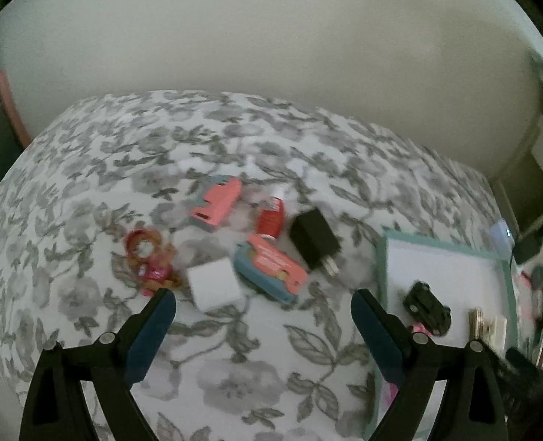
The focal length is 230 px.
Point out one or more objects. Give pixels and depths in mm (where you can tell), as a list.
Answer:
- black charger (314, 238): 210 mm
- white cube (213, 287): 188 mm
- blue-and-pink toy (271, 269): 208 mm
- red ring toy (148, 258)
- red can (270, 217): 243 mm

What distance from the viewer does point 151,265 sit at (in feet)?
0.63

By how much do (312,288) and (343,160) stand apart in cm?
20.9

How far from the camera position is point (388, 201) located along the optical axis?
11.51 inches

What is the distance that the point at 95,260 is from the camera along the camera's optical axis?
209 millimetres

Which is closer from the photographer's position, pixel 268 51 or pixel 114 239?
pixel 114 239

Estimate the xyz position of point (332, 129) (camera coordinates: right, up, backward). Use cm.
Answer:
(11.1, 16.6, -38.2)

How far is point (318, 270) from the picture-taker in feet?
0.76

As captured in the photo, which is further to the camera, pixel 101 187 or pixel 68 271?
pixel 101 187

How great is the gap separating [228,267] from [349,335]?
0.14m

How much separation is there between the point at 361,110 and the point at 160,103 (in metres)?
0.44

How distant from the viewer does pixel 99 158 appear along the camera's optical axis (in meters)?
0.31

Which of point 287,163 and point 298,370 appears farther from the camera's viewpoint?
point 287,163

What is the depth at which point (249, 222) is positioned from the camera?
0.848 ft

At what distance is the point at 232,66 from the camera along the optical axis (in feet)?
1.37

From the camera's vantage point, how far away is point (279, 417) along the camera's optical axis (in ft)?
0.48

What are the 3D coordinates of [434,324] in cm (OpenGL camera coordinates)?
(17.5, -10.8, -17.7)

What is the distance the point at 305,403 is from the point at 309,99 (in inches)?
20.69
